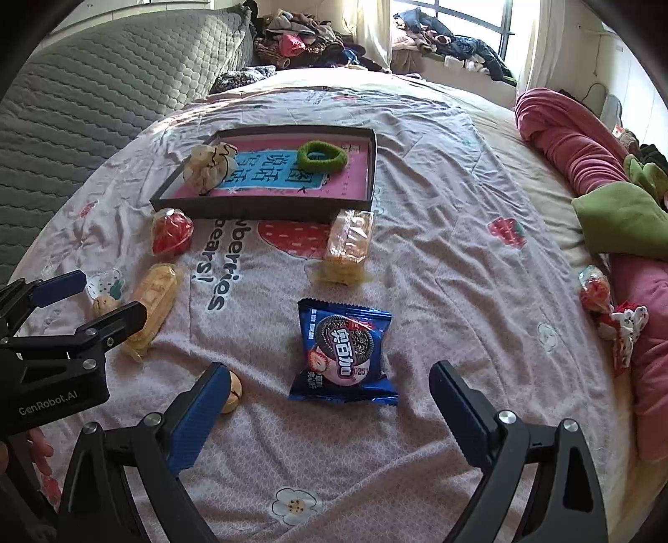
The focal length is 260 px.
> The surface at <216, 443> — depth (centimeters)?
14.3cm
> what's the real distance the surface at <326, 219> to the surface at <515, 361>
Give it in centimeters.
24.4cm
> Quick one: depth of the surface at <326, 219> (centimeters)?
28.3cm
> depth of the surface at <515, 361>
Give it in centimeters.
17.7cm
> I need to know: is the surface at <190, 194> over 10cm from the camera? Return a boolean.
true
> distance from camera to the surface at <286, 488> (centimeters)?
13.0cm
